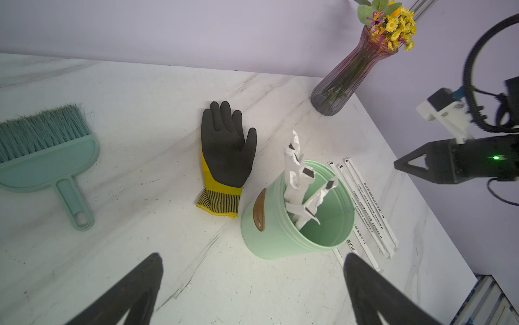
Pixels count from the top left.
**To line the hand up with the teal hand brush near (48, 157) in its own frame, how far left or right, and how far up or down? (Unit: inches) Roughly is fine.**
Left: 12 in; down: 1 in.

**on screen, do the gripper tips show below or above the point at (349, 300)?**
Above.

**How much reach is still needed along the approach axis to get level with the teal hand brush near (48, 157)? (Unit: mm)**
Approximately 176 mm.

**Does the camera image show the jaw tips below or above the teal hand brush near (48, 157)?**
Below.

